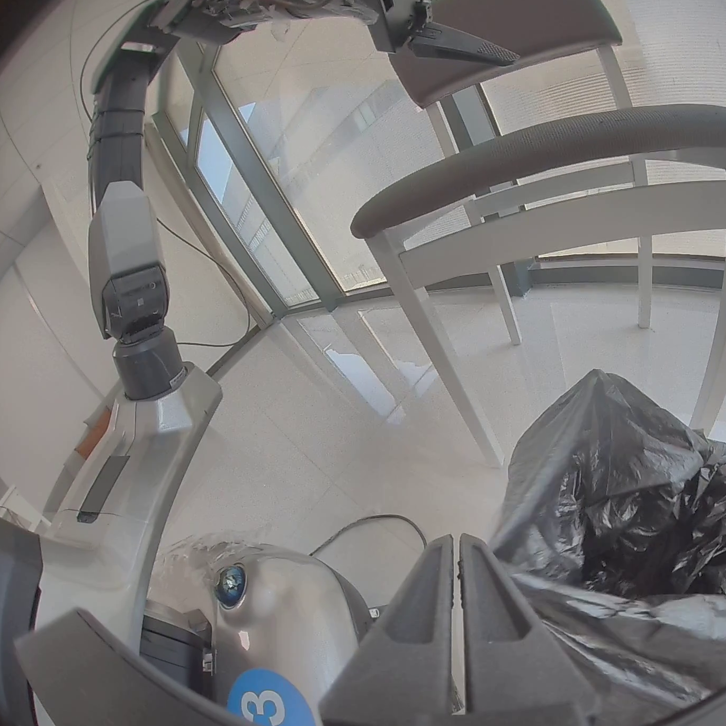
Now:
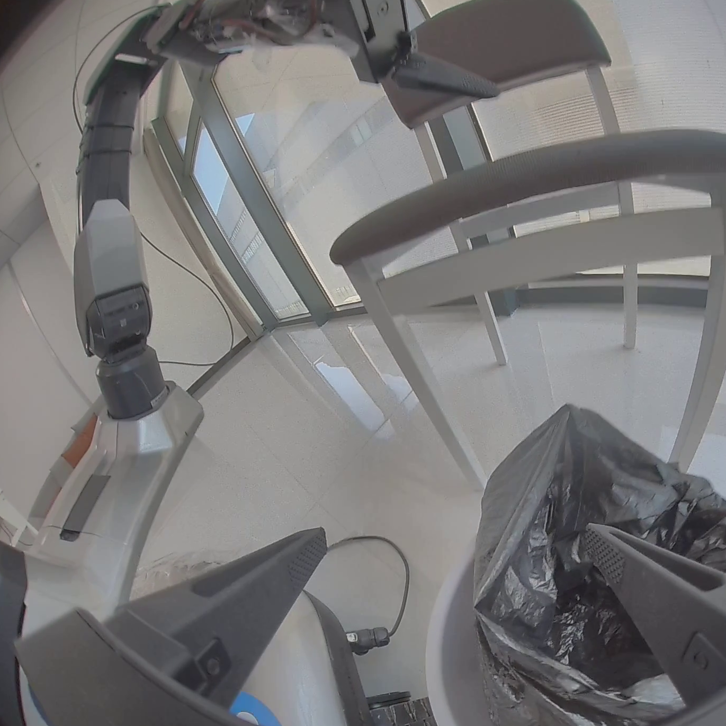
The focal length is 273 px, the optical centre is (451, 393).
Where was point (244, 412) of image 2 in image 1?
[257, 398]
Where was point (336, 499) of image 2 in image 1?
[352, 480]
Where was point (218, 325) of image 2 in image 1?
[230, 312]
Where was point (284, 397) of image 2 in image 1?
[297, 383]
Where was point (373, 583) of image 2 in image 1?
[391, 561]
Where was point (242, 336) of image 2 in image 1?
[252, 324]
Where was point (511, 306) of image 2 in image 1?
[524, 287]
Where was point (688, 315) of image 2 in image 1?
[702, 296]
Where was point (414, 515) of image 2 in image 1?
[431, 493]
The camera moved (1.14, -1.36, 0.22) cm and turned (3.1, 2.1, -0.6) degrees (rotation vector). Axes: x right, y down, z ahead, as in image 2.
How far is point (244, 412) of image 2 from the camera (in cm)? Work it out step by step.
In image 1: (257, 398)
Lens distortion: too large to triangulate
Depth ≈ 122.4 cm
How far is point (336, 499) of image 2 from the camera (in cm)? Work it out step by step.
In image 1: (352, 480)
Lens distortion: too large to triangulate
Depth ≈ 58.7 cm
